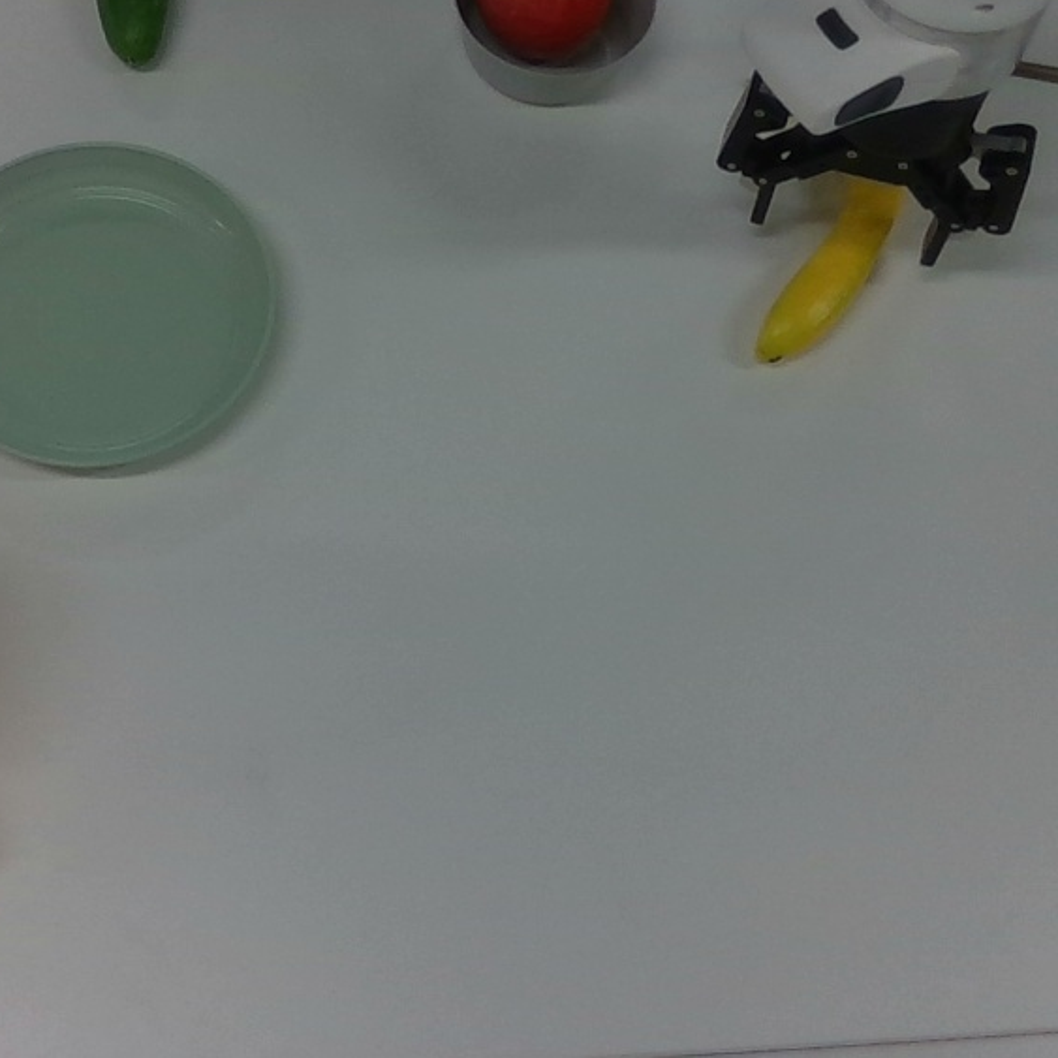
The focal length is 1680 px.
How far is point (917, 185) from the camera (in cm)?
85.4
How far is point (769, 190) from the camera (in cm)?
90.7
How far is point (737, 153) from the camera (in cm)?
88.7
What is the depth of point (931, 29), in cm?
72.5
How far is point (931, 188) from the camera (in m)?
0.85
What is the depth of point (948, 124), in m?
0.79
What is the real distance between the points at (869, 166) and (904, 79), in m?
0.13
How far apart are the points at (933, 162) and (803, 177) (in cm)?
6.5
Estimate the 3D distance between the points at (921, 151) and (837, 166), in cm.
5.8
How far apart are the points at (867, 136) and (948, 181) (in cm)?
8.5
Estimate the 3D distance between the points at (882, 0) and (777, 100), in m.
0.12
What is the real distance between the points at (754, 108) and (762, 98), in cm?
0.6
